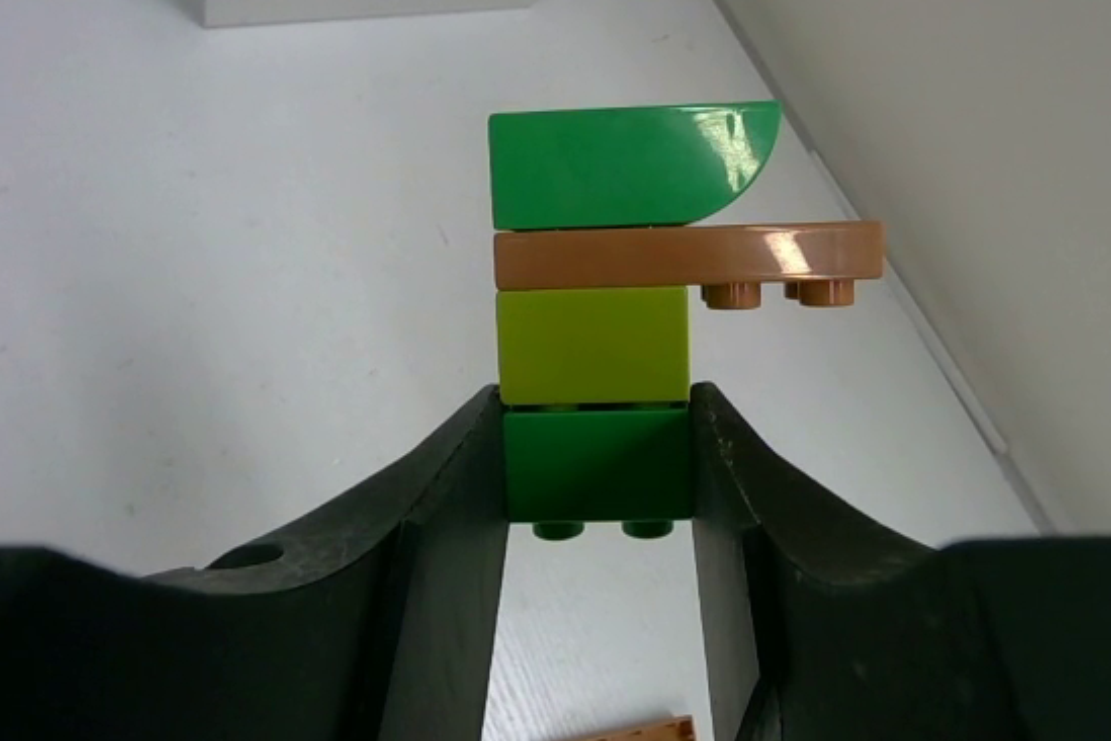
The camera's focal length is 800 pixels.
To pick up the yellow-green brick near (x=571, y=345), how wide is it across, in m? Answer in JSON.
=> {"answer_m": 0.019}
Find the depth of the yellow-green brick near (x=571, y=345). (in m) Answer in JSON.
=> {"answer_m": 0.130}
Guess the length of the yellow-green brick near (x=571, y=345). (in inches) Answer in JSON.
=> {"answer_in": 1.2}
